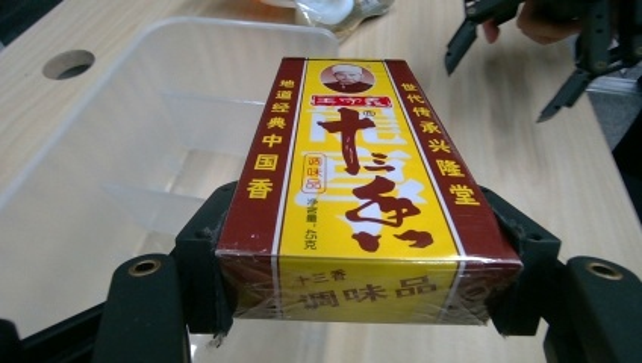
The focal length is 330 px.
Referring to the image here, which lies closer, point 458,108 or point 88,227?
point 88,227

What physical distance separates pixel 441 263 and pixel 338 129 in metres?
0.05

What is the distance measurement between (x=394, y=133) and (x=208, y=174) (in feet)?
0.64

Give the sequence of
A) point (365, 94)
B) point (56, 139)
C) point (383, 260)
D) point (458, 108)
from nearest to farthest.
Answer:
point (383, 260)
point (365, 94)
point (56, 139)
point (458, 108)

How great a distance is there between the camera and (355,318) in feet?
0.24

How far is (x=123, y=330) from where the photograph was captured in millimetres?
50

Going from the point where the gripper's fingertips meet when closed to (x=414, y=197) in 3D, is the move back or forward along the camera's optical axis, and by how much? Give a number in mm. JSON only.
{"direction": "back", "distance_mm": 35}

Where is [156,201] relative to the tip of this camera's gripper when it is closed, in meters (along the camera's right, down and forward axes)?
(-0.104, 0.004, 0.074)

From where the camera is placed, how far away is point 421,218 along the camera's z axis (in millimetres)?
74

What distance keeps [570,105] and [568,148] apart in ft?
0.21

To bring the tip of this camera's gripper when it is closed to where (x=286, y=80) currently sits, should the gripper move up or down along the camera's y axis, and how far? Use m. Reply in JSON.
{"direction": "up", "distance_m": 0.051}

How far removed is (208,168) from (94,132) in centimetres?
9.0

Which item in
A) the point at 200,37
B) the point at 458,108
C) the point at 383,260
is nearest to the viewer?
the point at 383,260

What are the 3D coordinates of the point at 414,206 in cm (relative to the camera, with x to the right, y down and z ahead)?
(2.2, 0.6, 7.7)

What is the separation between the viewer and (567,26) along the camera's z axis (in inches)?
10.46

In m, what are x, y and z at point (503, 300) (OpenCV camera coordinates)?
(0.040, 0.026, 0.071)

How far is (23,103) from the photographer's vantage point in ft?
1.01

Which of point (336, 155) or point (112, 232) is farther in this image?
point (112, 232)

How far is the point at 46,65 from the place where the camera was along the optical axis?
34.2cm

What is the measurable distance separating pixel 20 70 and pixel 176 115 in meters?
0.23

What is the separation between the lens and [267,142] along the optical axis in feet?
0.31

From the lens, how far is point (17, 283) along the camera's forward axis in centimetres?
15.1

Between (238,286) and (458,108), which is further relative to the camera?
(458,108)

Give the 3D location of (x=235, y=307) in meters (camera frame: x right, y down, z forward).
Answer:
(-0.019, 0.028, 0.073)

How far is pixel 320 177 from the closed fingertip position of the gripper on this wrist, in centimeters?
3.3

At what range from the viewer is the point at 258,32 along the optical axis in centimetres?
21.7

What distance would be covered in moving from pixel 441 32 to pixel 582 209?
0.24m
